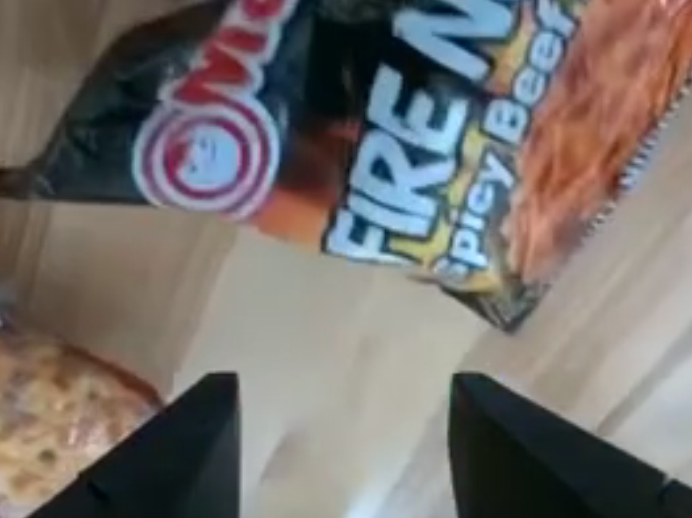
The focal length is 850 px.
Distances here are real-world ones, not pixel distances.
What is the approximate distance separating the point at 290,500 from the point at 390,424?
0.147 ft

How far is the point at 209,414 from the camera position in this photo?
0.297 ft

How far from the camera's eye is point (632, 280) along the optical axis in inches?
10.66

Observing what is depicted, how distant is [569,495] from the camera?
7.5 centimetres

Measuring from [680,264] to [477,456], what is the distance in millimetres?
199

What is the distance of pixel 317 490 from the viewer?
288 mm

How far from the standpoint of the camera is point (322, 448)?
10.74 inches

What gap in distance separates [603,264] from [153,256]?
13.7cm

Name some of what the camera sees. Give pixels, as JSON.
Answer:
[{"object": "dark Fire Noodle packet", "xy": [469, 24]}]

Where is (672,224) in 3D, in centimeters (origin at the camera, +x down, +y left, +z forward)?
(-1.0, -9.5, 25.9)

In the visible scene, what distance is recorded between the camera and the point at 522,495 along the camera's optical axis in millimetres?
85

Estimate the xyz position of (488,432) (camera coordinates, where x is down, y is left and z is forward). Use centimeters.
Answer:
(1.9, -1.5, 9.2)

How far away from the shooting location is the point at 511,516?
8.7 cm

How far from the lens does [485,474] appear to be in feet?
0.31
